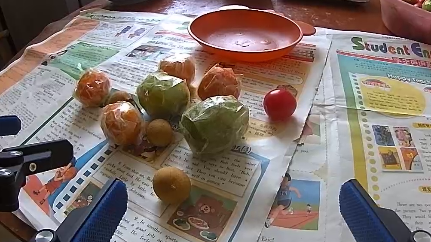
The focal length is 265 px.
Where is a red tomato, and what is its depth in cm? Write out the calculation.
Location: (279, 104)
Endpoints: (273, 89), (287, 119)
Span in the image = √((287 − 273)² + (119 − 89)²) = 33 px
True span ≈ 2.9 cm
Distance = focal length × true span / span in the image = 265 × 2.9 / 33 = 23.3 cm
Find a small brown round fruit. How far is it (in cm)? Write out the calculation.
Location: (172, 184)
Endpoints: (152, 179), (190, 192)
Span in the image = √((190 − 152)² + (192 − 179)²) = 40 px
True span ≈ 2.7 cm
Distance = focal length × true span / span in the image = 265 × 2.7 / 40 = 17.9 cm
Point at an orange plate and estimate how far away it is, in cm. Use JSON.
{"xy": [245, 35], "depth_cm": 37.2}
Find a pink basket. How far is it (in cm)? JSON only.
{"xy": [423, 15], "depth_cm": 29.2}
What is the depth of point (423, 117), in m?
0.23
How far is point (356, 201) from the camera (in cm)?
9.4
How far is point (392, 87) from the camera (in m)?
0.27
